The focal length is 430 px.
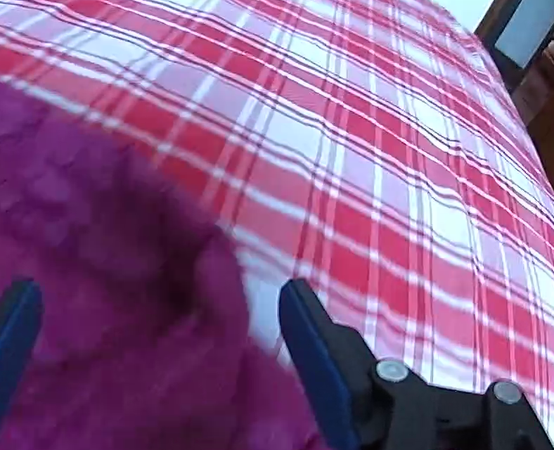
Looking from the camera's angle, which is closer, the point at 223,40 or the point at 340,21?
the point at 223,40

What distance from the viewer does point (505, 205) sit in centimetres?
46.5

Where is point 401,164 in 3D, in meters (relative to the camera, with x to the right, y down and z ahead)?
(0.121, -0.054, 0.407)

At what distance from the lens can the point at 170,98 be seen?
1.047 feet

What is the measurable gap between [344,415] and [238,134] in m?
0.27

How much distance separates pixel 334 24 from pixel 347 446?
586 mm

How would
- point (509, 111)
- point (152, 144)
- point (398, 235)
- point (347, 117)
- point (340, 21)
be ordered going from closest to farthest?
point (152, 144) < point (398, 235) < point (347, 117) < point (340, 21) < point (509, 111)

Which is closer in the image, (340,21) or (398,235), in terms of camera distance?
(398,235)

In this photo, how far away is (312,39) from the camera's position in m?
0.50

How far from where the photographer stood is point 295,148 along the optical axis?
1.140 ft

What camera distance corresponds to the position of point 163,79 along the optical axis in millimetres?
329

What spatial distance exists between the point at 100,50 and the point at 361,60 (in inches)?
13.09

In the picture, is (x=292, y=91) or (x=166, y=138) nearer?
(x=166, y=138)

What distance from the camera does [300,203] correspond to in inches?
12.23

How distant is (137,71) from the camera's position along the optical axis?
0.32 metres

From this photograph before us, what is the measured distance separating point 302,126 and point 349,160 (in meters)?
0.05

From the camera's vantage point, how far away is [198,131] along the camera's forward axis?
1.017 feet

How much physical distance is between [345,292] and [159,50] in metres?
0.25

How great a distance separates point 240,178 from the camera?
30.0 centimetres

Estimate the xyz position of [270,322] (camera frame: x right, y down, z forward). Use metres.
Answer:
(-0.002, 0.055, 0.243)

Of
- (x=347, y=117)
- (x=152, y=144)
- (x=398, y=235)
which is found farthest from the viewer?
(x=347, y=117)

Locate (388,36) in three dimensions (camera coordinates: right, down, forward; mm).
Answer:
(193, -287, 640)

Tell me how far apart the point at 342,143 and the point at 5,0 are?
34.4cm
